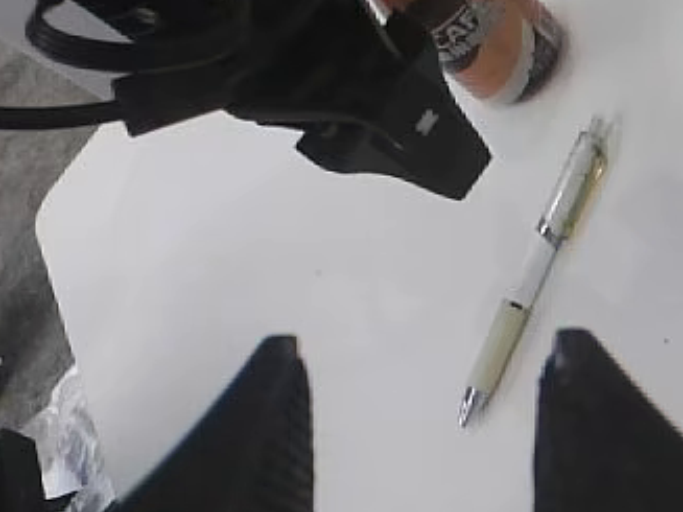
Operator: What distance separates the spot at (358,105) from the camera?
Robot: 12.8 in
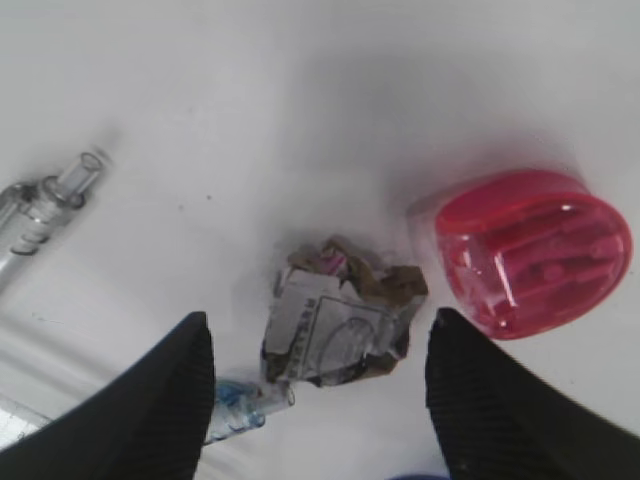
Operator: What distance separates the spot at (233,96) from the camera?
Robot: 4.6 in
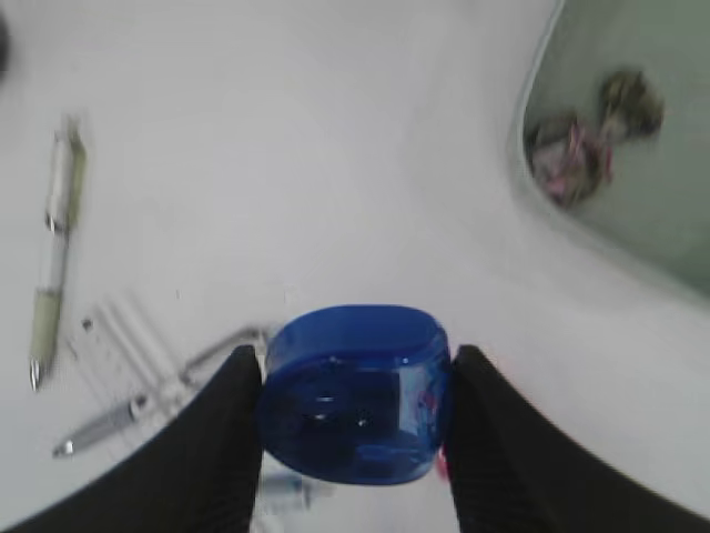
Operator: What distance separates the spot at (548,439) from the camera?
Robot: 3.2 in
